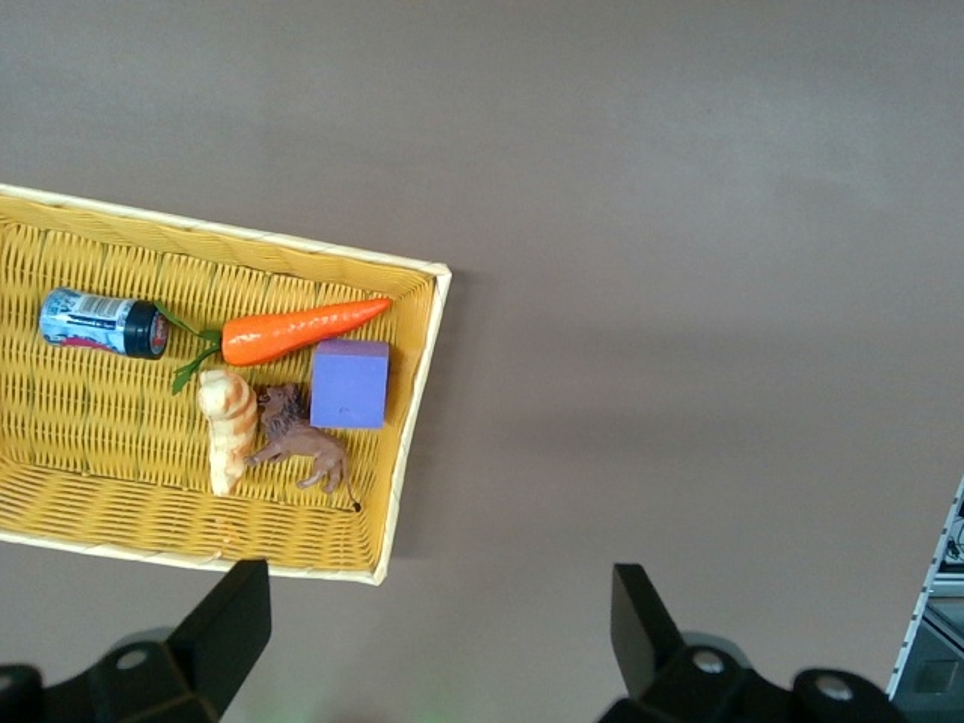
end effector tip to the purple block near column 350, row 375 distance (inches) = 13
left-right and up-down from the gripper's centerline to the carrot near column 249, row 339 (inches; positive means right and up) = (-7, +2)
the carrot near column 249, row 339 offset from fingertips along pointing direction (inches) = 13
